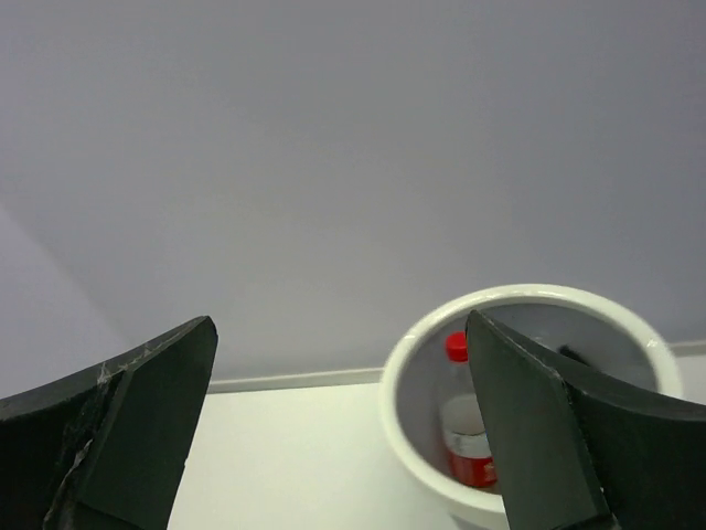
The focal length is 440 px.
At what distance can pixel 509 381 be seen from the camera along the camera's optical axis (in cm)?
10.9

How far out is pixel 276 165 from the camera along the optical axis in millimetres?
634

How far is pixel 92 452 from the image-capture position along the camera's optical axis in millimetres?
81

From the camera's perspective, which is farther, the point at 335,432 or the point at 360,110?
the point at 335,432

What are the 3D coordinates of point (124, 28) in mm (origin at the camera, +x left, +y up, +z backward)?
(300, 311, -559)

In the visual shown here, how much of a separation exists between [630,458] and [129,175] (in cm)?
78.2

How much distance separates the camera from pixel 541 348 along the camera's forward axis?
10.9 centimetres

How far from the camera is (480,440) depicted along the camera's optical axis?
0.44m

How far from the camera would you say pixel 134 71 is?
0.59 m

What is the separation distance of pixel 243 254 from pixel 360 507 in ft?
1.44

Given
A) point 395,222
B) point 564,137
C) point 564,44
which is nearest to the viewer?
point 564,44

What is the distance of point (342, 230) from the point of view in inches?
26.61

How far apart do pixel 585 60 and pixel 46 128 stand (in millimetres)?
772

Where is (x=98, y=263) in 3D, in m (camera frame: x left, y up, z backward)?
(0.502, 0.010, -0.847)

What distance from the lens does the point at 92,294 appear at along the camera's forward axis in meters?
0.91

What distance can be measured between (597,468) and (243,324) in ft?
2.74

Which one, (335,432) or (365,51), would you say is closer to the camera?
(365,51)
